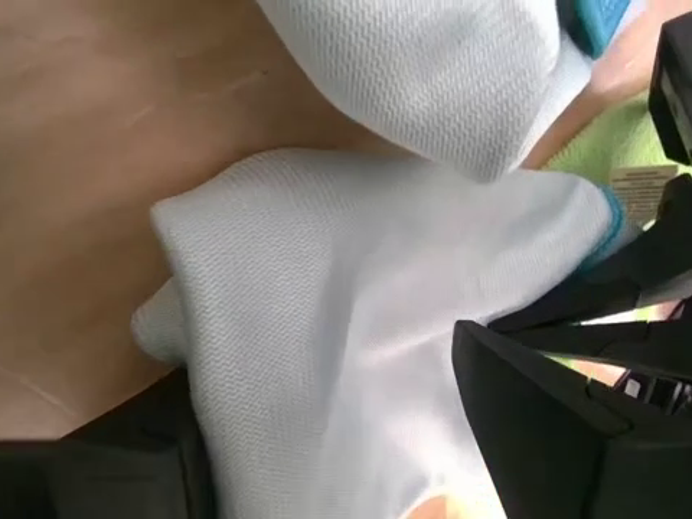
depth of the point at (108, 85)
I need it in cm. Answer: 7.2 centimeters
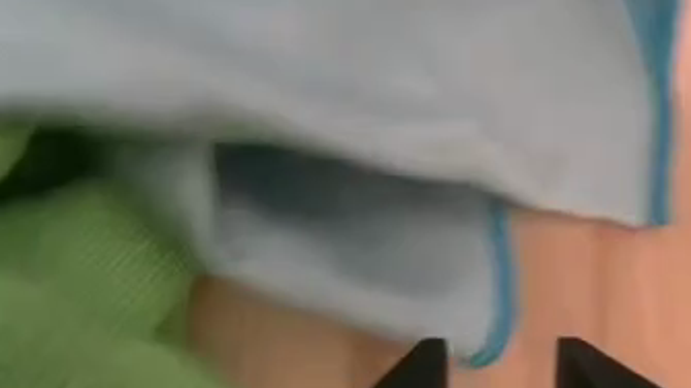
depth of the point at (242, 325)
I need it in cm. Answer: 15.4 centimeters
